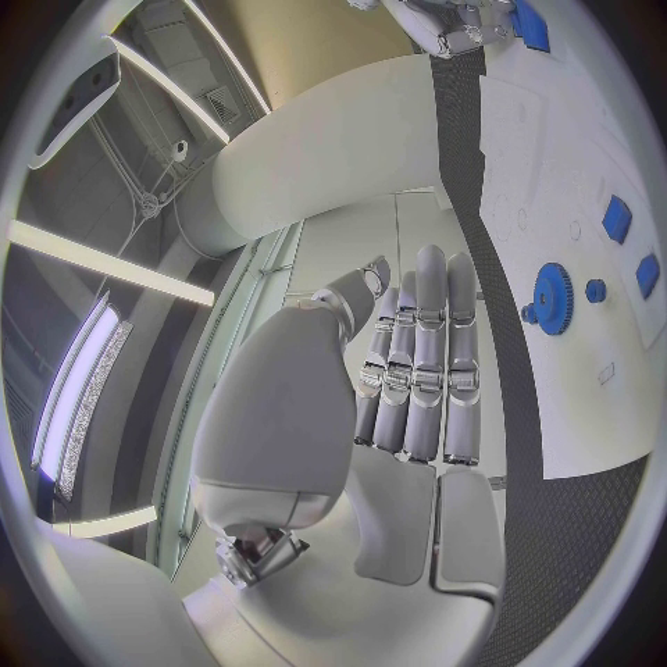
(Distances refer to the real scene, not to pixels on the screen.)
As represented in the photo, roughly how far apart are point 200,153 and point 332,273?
187.4cm

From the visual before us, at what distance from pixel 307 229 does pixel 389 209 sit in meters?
0.769

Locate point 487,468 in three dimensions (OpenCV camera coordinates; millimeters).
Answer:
(712, 506, 637)

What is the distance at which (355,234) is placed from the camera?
1.435 m

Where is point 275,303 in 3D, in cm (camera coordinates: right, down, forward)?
(-55.8, -23.5, 168.0)

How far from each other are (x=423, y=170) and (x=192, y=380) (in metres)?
1.915

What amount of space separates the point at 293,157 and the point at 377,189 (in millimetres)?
547

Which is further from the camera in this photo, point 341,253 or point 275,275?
point 275,275

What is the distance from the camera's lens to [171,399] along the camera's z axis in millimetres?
976

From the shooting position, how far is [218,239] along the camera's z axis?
141.1cm

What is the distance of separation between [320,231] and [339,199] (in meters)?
0.493

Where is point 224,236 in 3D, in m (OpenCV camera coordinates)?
(-0.981, -0.692, 1.405)

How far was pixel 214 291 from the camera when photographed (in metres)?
1.498

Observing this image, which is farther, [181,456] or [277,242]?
[277,242]

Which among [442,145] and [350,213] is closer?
[442,145]

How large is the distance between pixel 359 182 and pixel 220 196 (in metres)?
1.039

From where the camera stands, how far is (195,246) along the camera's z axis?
1.405 metres

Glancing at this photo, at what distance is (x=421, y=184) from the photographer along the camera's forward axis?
96.3 cm

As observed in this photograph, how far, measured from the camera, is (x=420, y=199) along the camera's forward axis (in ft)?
4.571

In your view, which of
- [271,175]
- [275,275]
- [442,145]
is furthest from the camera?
[275,275]

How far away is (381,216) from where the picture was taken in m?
1.437

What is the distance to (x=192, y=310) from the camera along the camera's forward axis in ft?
4.492

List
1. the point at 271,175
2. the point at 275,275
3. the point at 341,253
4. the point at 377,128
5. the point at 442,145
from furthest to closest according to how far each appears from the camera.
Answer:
the point at 275,275 → the point at 341,253 → the point at 271,175 → the point at 377,128 → the point at 442,145
